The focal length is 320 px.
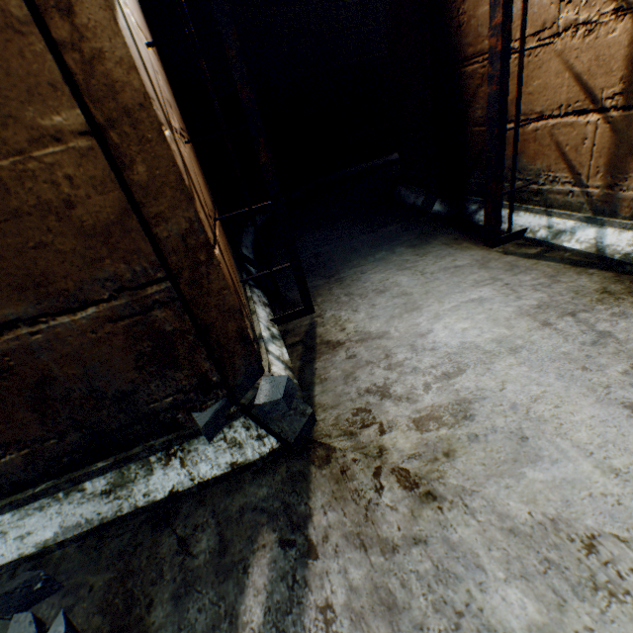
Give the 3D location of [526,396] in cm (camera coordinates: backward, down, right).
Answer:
(-97, 24, 65)

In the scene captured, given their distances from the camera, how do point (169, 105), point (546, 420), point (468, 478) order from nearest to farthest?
1. point (468, 478)
2. point (546, 420)
3. point (169, 105)

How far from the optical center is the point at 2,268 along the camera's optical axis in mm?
661

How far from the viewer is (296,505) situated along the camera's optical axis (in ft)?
2.81

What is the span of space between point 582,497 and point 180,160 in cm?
128

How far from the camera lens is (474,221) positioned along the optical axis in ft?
7.20

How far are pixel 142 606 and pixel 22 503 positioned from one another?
0.48 metres

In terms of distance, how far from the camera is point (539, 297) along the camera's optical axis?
4.51ft

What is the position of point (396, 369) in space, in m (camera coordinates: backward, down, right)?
(-1.21, 0.20, 0.30)

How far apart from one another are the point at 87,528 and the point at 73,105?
42.2 inches

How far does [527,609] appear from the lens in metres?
0.59

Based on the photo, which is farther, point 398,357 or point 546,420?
point 398,357

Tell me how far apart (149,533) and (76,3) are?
121cm

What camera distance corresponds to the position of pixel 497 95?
57.3 inches

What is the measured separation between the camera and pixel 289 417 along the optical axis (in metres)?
1.01

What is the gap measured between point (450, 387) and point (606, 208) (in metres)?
1.22

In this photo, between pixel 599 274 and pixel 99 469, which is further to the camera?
pixel 599 274

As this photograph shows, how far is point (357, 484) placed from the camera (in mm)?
867

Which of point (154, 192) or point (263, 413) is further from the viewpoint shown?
point (263, 413)

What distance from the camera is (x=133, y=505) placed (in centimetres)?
93

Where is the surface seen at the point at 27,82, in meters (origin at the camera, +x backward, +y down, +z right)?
(-0.56, -0.41, -0.51)

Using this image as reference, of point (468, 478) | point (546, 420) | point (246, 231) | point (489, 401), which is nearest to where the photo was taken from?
point (468, 478)

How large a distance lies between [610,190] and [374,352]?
131cm
